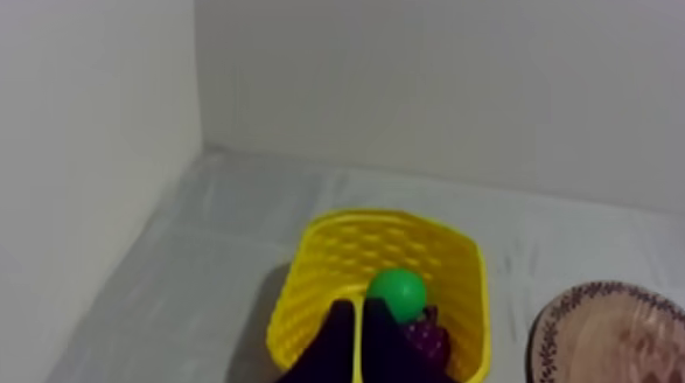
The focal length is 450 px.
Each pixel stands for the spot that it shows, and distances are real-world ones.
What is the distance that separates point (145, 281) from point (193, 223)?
0.13 m

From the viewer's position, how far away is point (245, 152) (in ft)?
2.61

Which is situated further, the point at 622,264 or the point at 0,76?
the point at 622,264

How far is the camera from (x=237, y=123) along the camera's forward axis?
76.7 cm

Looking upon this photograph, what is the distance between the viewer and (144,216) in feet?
2.00

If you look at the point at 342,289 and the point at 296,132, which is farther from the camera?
the point at 296,132

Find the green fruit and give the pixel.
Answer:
[397, 292]

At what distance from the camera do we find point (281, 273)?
1.822 feet

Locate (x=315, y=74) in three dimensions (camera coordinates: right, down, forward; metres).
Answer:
(-0.042, -0.184, 0.695)

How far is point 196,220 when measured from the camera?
2.097 ft

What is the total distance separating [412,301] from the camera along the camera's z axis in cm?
46.0

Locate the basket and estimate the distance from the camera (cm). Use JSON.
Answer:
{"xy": [341, 249], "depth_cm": 50.4}

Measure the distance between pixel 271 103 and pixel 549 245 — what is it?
496 millimetres

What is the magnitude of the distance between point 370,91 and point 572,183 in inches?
15.00

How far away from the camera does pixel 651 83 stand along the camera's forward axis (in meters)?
0.59

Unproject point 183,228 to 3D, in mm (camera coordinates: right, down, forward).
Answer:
(-227, 52, 620)

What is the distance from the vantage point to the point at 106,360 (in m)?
0.43

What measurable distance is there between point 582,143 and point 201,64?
650 mm

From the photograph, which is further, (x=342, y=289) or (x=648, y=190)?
(x=648, y=190)
